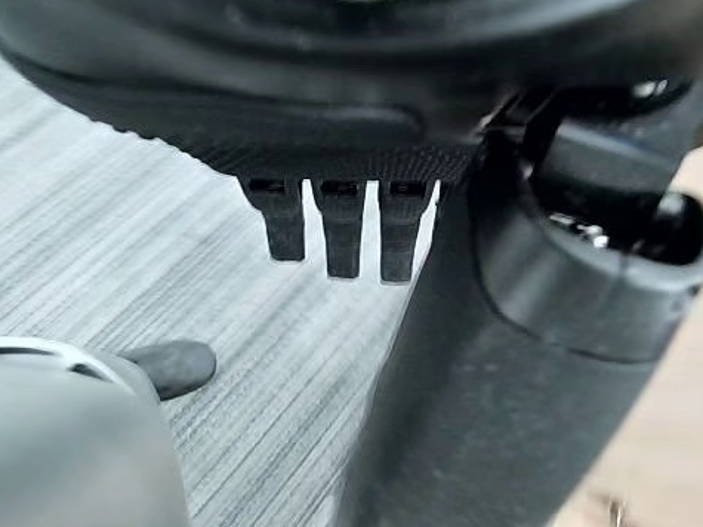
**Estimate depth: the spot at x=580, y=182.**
59 mm

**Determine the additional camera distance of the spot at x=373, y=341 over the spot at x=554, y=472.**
566 mm

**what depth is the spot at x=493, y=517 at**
73 mm

